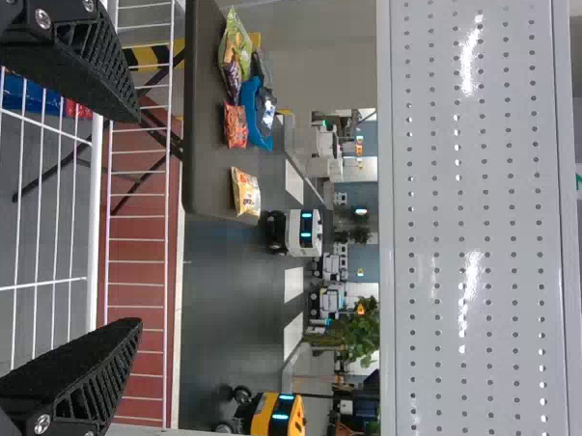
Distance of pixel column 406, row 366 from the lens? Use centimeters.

38.8

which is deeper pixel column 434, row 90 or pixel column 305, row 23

pixel column 305, row 23

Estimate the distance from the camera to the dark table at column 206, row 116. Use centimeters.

126.0

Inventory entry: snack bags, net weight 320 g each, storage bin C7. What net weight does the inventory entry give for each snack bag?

The entry gives a net weight of 320 g for each snack bag.

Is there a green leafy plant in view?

Yes, there is a green leafy plant in the background.

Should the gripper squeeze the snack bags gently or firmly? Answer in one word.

Gently

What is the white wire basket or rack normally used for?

Holding or displaying items

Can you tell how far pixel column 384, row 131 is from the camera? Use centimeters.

40.7

